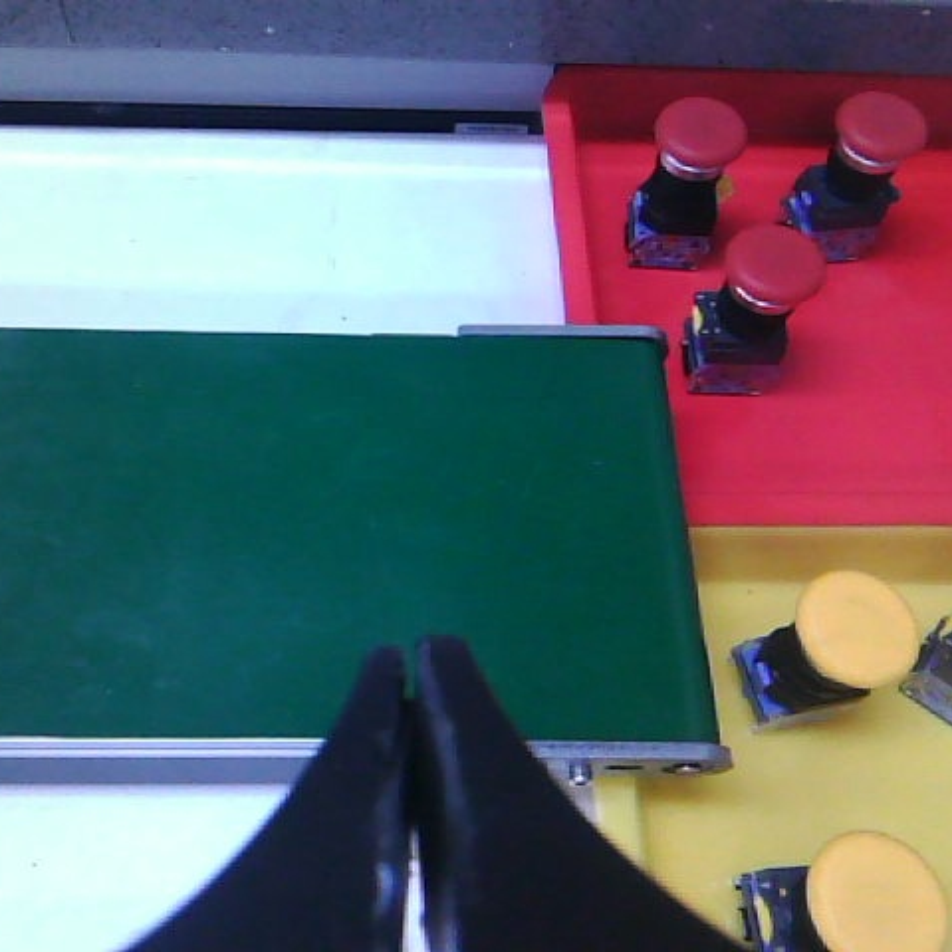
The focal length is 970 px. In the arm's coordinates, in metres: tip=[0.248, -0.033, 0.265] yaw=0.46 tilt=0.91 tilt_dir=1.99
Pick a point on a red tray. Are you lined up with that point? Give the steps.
Red tray: at (905, 415)
Spot straight below the gripper: (401, 916)
Gap right in the picture ≈ 0.223 m
Gap up in the picture ≈ 0.205 m
Picture right, in the arm's axes = (cos(yaw), sin(yaw)) = (cos(0.46), sin(0.46)) = (0.896, 0.444)
Picture up, in the arm's axes = (-sin(yaw), cos(yaw)) = (-0.444, 0.896)
Move = gap right × picture right + gap up × picture up = 0.223 × (0.896, 0.444) + 0.205 × (-0.444, 0.896) = (0.109, 0.283) m
Goal = tip + move = (0.248, -0.033) + (0.109, 0.283) = (0.357, 0.250) m
Length of the move = √(0.109² + 0.283²) = 0.303 m
Lined up (within 0.02 m)? 0.303 ≥ 0.02, so no
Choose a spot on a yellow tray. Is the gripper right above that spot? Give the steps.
Yellow tray: at (887, 768)
Spot straight below the gripper: (401, 916)
Gap right in the picture ≈ 0.180 m
Gap up in the picture ≈ 0.056 m
Picture right, in the arm's axes = (cos(yaw), sin(yaw)) = (cos(0.46), sin(0.46)) = (0.896, 0.444)
Picture up, in the arm's axes = (-sin(yaw), cos(yaw)) = (-0.444, 0.896)
Move = gap right × picture right + gap up × picture up = 0.180 × (0.896, 0.444) + 0.056 × (-0.444, 0.896) = (0.136, 0.130) m
Goal = tip + move = (0.248, -0.033) + (0.136, 0.130) = (0.384, 0.097) m
Length of the move = √(0.136² + 0.130²) = 0.188 m
Lined up (within 0.02 m)? 0.188 ≥ 0.02, so no
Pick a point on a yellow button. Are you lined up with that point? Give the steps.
Yellow button: at (875, 897)
Spot straight below the gripper: (401, 916)
Gap right in the picture ≈ 0.129 m
Gap up in the picture ≈ 0.004 m
Picture right, in the arm's axes = (cos(yaw), sin(yaw)) = (cos(0.46), sin(0.46)) = (0.896, 0.444)
Picture up, in the arm's axes = (-sin(yaw), cos(yaw)) = (-0.444, 0.896)
Move = gap right × picture right + gap up × picture up = 0.129 × (0.896, 0.444) + 0.004 × (-0.444, 0.896) = (0.114, 0.061) m
Goal = tip + move = (0.248, -0.033) + (0.114, 0.061) = (0.362, 0.028) m
Length of the move = √(0.114² + 0.061²) = 0.129 m
Lined up (within 0.02 m)? 0.129 ≥ 0.02, so no
